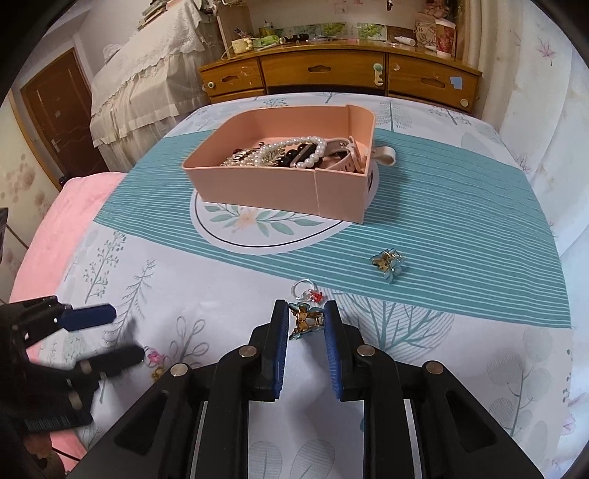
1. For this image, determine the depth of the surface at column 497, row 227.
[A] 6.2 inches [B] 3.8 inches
A
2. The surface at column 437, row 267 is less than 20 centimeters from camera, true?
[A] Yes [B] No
A
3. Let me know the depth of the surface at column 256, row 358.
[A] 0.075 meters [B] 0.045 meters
A
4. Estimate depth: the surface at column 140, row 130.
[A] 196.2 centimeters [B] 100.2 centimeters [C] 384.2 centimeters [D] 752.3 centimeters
B
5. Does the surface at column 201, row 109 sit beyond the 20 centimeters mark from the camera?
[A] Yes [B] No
A
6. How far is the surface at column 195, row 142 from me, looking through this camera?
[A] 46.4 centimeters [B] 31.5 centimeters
B
